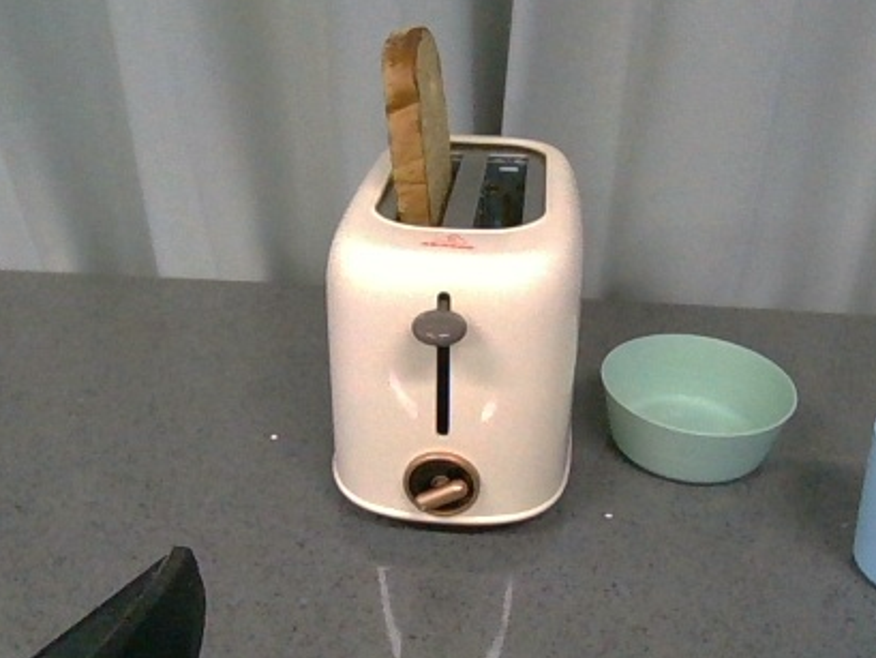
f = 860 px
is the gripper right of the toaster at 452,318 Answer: Yes.
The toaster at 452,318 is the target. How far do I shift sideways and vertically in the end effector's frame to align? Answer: To line the gripper up with the toaster at 452,318 in its own frame, it should move 0.4 inches left and 3.5 inches down.
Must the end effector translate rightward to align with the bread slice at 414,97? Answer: No.
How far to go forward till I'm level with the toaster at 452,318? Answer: The along-axis distance from the fingertips to the toaster at 452,318 works out to 10.7 inches.
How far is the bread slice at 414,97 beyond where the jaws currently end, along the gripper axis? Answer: Projected onto the approach axis, the distance from the fingertips to the bread slice at 414,97 comes to 14.3 inches.
